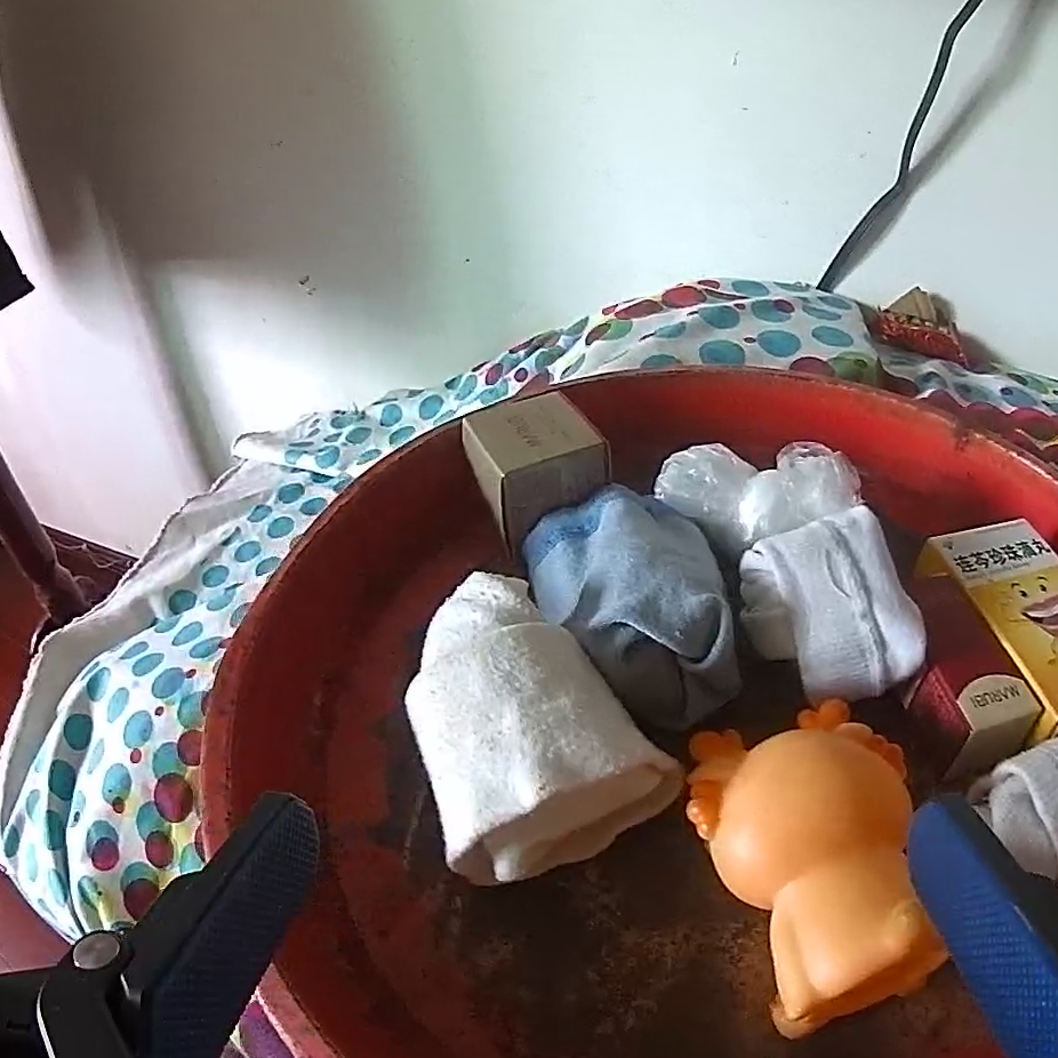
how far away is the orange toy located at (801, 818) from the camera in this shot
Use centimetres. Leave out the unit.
14.9
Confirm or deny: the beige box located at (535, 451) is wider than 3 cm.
yes
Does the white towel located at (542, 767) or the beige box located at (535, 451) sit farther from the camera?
beige box
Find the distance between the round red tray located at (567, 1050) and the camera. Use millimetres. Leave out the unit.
147
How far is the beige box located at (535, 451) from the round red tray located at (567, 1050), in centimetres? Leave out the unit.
19.1
